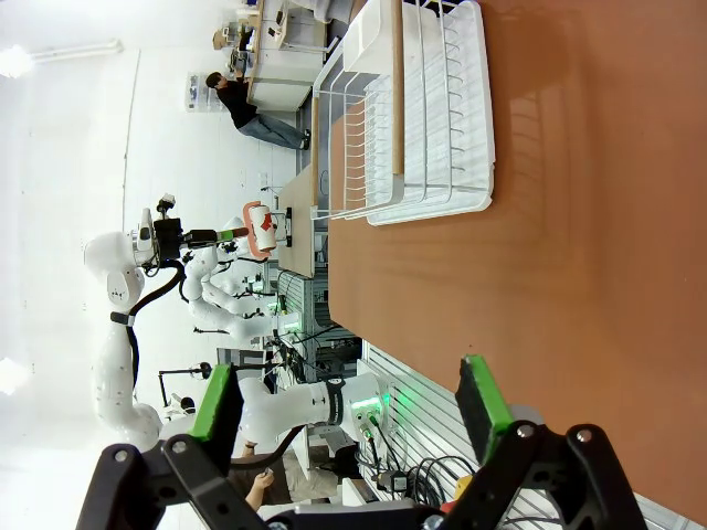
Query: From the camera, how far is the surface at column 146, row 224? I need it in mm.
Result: 779 millimeters
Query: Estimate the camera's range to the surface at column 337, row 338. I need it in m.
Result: 2.375 meters
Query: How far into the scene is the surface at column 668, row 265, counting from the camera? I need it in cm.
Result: 26.7 centimeters
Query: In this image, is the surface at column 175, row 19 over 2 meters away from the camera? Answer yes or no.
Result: Yes
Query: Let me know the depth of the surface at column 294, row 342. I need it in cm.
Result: 220.1 centimeters
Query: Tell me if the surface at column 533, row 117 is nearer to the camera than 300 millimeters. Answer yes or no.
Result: No
